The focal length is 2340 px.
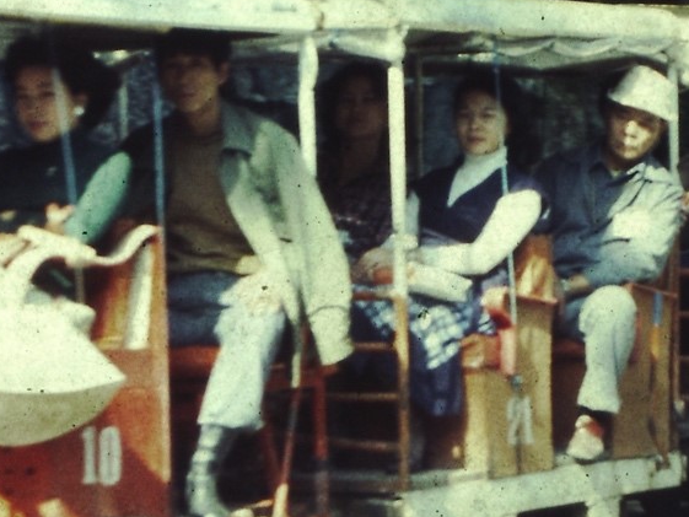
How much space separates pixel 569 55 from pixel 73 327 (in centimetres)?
336

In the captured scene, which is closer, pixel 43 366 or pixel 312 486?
pixel 43 366

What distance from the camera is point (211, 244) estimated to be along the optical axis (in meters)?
8.62

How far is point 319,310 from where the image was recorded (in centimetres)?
858

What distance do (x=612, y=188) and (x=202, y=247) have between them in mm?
2479

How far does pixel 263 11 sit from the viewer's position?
829 cm

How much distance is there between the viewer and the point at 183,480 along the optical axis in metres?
8.82

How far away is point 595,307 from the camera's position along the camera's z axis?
10.1 meters

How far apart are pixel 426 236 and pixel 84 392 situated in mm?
2836

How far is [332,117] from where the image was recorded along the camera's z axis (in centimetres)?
999

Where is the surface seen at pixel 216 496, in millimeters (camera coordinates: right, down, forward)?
(-462, 861, 8452)

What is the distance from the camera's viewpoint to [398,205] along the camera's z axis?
9065 millimetres

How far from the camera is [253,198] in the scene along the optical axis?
8.44 m

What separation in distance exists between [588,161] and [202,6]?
9.56ft

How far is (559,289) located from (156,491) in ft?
8.87

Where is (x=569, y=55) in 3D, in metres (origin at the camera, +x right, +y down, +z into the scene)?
(0.96, -0.87, 10.09)

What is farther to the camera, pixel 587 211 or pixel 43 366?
pixel 587 211

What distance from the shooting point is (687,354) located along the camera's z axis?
1169cm

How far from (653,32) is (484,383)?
6.12 ft

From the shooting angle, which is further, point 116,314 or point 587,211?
point 587,211

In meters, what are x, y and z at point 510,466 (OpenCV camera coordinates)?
(0.69, 0.86, 9.73)
